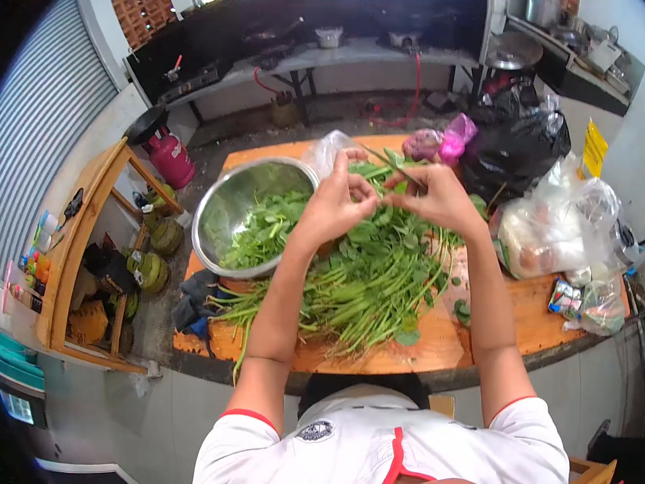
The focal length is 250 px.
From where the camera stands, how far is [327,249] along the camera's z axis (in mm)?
504

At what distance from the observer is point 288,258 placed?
0.977 ft

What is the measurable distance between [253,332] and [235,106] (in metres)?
2.271

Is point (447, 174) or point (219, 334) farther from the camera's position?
point (219, 334)

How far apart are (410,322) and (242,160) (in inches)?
24.88

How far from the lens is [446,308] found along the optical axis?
39.0 cm

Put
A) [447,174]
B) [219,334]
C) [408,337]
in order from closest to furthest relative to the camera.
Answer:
[447,174]
[408,337]
[219,334]

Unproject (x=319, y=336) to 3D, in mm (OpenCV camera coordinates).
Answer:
(-8, 151, 380)

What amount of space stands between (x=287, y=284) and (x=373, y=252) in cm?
17.5

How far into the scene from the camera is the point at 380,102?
1735 mm

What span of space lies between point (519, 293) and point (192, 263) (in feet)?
2.370

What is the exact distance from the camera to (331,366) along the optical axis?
38.6 cm

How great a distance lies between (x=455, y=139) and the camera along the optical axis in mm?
462

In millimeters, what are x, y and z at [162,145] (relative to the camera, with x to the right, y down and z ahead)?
(-1271, -741, 1531)

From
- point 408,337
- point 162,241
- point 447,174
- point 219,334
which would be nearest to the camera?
point 447,174

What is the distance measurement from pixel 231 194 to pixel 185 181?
1608mm

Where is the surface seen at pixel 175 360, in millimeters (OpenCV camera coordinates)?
(-864, 660, 1118)

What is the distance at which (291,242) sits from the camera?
0.297m

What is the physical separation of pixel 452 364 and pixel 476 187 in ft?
1.191

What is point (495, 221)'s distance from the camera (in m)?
0.406

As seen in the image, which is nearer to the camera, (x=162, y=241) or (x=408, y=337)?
(x=408, y=337)

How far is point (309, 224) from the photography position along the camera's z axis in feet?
0.956
